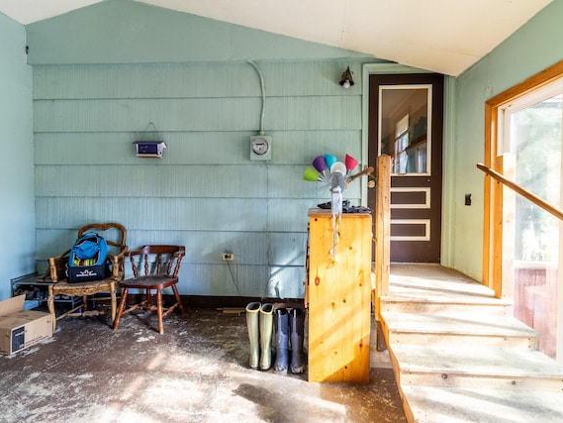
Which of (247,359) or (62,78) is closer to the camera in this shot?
(247,359)

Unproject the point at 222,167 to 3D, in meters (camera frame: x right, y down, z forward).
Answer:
(-0.64, -0.47, 3.38)

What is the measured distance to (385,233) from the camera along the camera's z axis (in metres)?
2.18

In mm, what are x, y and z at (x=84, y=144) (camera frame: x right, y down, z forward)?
(-2158, -737, 3466)

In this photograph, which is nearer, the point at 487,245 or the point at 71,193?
the point at 487,245

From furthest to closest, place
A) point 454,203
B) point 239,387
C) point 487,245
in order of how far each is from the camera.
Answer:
point 454,203, point 487,245, point 239,387

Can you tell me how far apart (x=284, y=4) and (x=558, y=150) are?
2.34 meters

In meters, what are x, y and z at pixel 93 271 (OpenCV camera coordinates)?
(-1.78, 0.57, 2.99)

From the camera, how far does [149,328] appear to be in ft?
9.69

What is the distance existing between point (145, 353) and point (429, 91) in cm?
357

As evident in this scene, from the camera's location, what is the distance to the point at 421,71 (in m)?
3.20

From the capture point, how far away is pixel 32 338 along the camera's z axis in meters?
2.63

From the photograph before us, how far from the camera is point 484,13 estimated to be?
7.13ft

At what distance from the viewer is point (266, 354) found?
229 cm

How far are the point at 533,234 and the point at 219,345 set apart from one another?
8.42 feet

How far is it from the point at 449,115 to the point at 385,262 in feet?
6.10

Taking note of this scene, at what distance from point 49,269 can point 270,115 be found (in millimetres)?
2693

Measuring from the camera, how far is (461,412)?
5.17 ft

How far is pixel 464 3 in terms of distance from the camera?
2125 mm

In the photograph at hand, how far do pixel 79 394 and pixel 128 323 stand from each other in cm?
109

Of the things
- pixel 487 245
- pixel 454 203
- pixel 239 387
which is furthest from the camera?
pixel 454 203

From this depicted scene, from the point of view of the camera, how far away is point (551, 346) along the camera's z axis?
217cm

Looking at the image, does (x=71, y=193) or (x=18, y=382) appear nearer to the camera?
(x=18, y=382)
